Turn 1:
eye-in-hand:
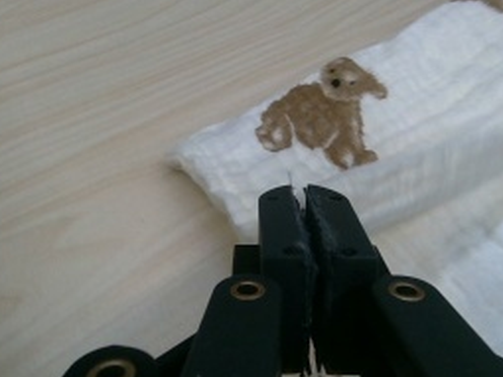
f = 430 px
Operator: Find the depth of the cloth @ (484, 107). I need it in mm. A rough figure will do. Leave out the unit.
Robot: 204
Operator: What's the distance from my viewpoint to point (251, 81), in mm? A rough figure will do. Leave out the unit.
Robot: 227
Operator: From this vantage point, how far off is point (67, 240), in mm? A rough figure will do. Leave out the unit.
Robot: 175
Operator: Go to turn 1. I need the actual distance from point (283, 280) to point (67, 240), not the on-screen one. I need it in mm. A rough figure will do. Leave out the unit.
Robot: 124
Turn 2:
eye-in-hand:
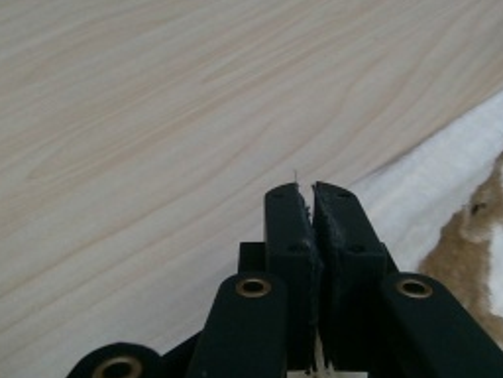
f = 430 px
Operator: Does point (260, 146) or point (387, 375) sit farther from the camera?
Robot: point (260, 146)
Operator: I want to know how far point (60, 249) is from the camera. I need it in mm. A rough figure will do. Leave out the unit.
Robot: 181
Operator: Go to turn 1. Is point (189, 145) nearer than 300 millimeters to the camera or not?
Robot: yes
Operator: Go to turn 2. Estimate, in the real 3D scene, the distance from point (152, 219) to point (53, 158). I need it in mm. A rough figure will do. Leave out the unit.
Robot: 63
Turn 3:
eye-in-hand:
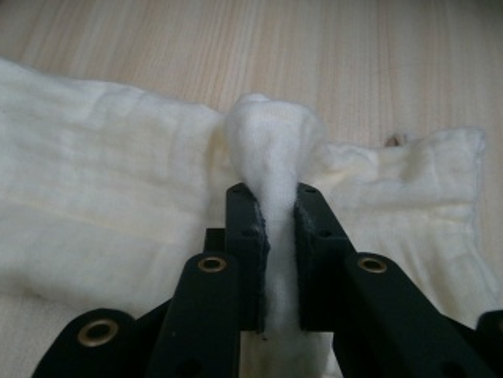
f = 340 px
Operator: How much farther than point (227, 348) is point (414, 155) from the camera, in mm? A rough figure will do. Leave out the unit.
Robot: 66
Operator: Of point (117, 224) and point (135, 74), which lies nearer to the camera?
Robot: point (117, 224)
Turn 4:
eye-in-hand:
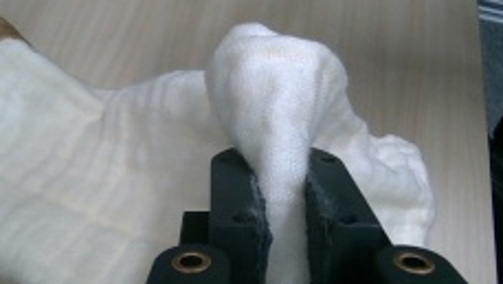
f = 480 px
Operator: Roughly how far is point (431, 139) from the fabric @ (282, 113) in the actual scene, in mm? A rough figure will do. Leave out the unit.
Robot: 245
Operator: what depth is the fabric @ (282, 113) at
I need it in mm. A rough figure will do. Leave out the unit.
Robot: 105
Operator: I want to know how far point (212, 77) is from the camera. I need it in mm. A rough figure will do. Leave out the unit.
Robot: 116
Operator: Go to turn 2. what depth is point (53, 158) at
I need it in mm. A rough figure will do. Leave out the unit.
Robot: 210
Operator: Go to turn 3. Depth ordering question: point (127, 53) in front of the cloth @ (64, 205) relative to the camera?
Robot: no
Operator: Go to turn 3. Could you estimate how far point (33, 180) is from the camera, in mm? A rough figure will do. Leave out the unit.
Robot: 94
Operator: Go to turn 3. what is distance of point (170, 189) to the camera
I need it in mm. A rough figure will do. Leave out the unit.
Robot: 98
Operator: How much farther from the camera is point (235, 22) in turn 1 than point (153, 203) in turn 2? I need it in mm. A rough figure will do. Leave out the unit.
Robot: 67
